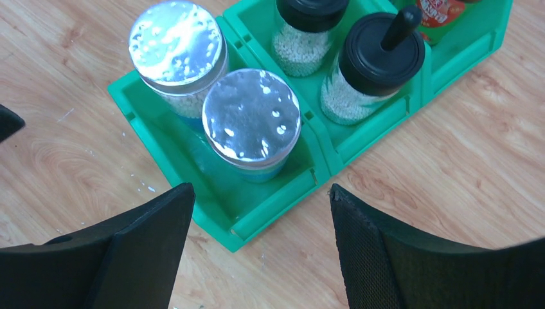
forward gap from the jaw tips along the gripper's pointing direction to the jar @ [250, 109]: 3.8 cm.
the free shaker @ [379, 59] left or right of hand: Right.
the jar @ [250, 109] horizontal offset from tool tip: Left by 0.5 cm.
